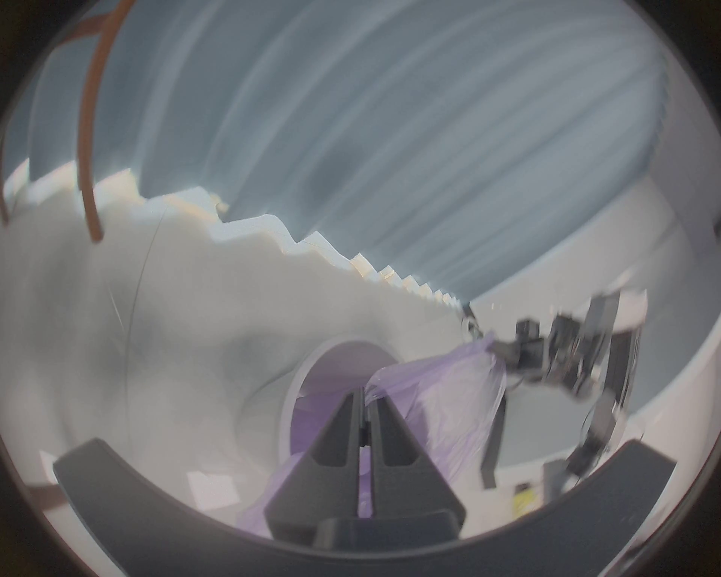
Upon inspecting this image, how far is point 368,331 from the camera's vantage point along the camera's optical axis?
0.673m

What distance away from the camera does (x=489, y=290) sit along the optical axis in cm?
171.8

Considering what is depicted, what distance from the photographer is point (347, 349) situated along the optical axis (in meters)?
0.240

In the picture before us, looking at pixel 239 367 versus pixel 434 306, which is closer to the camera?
pixel 239 367

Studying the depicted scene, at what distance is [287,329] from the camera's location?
45.0 centimetres

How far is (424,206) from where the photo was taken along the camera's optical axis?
581 mm

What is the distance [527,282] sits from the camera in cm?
148.7

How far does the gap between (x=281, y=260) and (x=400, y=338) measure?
0.542 meters

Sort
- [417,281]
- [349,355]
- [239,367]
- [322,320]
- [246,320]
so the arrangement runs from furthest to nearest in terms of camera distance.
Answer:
[417,281] > [322,320] > [246,320] > [239,367] > [349,355]

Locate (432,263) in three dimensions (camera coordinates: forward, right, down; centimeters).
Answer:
(92.8, 35.8, -12.7)

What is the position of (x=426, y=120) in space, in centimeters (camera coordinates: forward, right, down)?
(33.9, 14.9, -38.2)

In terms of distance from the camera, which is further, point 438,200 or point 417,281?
point 417,281

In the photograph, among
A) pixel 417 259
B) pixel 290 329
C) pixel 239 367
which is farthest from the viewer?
pixel 417 259

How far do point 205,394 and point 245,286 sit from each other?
25.1 cm

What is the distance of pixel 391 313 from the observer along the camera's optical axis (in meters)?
0.828

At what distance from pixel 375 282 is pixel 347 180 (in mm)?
506

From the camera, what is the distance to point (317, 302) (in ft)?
1.882

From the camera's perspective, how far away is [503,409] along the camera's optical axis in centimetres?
131.5

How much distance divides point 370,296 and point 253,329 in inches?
19.15

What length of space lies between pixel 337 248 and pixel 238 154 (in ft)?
1.381

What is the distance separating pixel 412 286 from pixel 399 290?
0.164m

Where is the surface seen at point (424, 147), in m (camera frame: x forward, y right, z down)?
(0.412, 0.164, -0.360)

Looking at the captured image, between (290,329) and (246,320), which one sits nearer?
(246,320)
